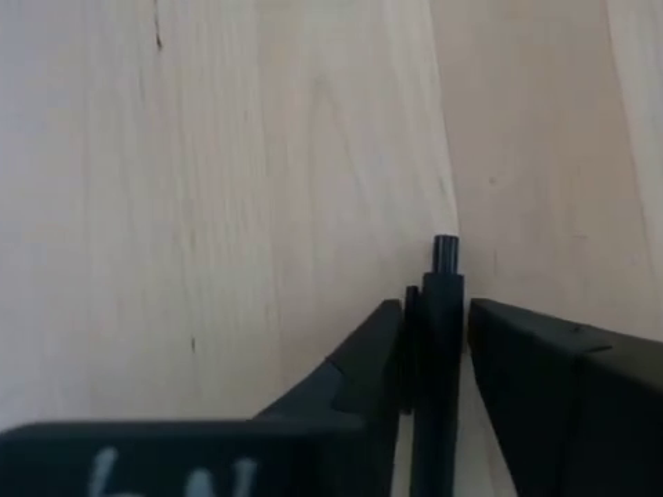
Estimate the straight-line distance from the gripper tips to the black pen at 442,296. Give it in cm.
Roughly 1.1 centimetres.
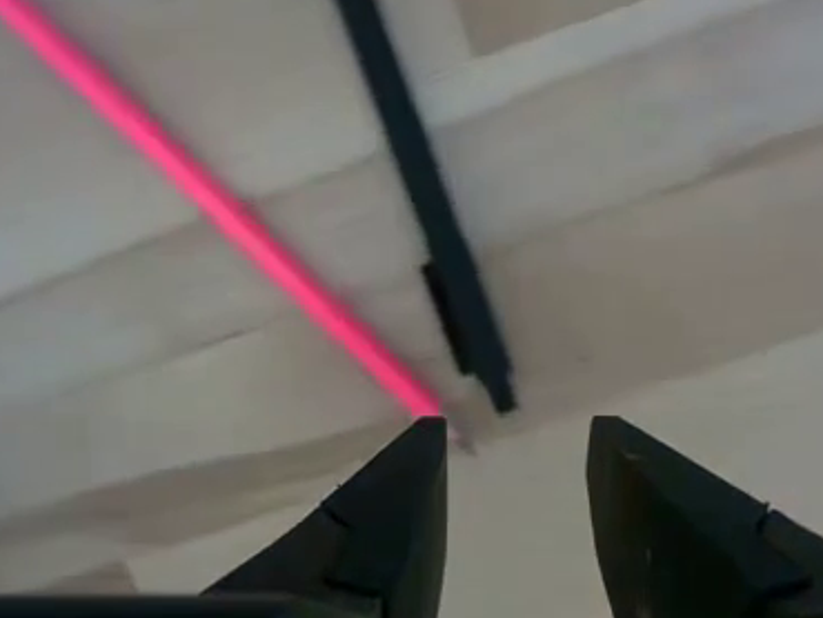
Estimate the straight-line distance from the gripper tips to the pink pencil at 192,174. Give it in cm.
Roughly 11.6 centimetres.
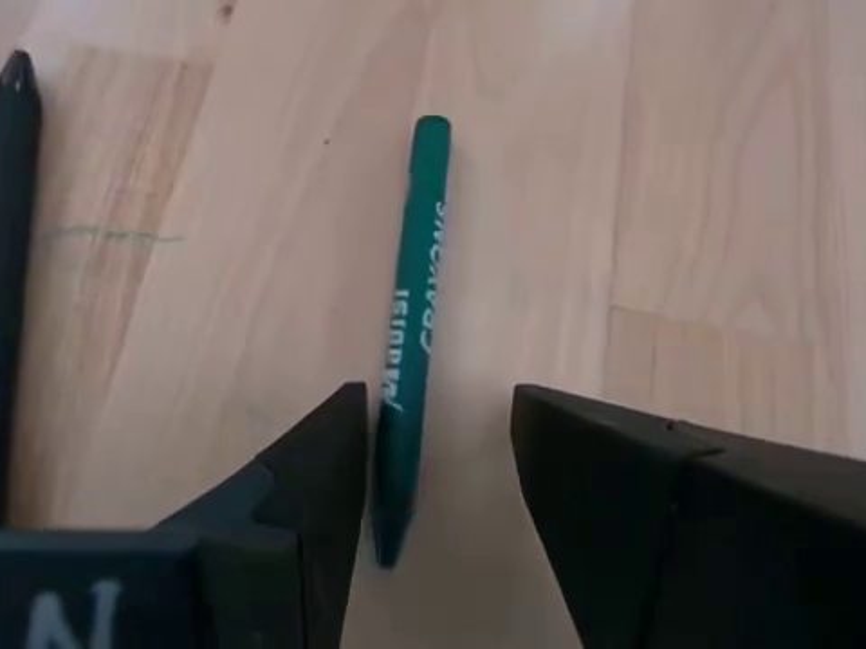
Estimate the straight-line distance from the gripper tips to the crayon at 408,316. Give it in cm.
Roughly 2.1 centimetres.
